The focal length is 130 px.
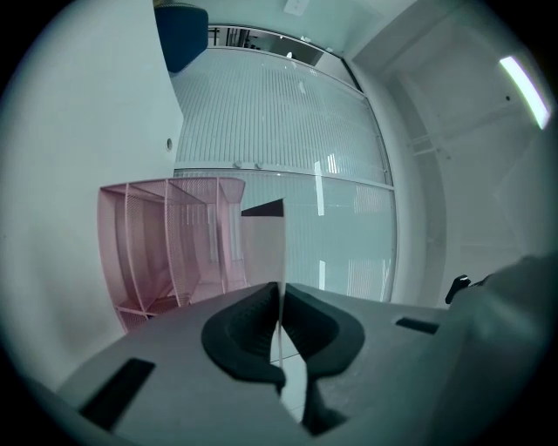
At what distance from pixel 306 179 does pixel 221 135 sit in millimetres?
482

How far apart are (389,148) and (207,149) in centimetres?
168.4

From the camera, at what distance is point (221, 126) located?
522 mm

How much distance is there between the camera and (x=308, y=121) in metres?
0.709

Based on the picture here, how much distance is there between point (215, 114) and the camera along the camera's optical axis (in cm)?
51.1

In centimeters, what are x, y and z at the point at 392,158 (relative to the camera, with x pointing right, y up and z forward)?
(123.0, 71.2, 108.1)

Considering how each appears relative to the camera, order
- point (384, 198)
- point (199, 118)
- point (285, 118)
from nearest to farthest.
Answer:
point (199, 118) < point (285, 118) < point (384, 198)

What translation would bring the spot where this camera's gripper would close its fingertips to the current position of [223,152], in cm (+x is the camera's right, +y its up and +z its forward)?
(-26.1, 37.2, 41.5)

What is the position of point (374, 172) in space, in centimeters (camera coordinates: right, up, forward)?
(81.1, 44.0, 94.2)

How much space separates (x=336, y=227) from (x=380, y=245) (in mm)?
554

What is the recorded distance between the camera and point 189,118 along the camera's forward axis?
0.463m

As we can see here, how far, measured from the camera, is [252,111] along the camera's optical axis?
0.581 meters

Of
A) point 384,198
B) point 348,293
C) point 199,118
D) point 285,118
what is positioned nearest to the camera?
point 199,118

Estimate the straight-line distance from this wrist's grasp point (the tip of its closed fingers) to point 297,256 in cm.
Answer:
55.6

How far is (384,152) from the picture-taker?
3.382 feet

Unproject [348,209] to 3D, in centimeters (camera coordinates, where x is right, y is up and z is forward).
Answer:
(44.1, 8.8, 78.7)

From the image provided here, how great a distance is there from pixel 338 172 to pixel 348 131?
1.486 ft

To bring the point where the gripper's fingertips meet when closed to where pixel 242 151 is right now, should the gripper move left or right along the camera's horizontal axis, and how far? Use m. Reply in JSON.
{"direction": "left", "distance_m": 0.181}

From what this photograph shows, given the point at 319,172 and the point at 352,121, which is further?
the point at 352,121

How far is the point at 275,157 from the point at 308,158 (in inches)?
7.86

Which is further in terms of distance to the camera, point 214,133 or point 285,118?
point 285,118

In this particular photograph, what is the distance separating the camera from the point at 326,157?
73.9cm

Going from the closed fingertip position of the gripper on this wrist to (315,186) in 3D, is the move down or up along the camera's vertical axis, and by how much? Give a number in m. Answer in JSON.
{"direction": "up", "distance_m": 0.254}

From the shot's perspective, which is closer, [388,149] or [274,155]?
[274,155]

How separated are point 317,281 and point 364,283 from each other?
487 millimetres

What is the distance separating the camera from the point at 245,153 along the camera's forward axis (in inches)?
22.11

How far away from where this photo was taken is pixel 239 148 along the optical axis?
1.814 feet
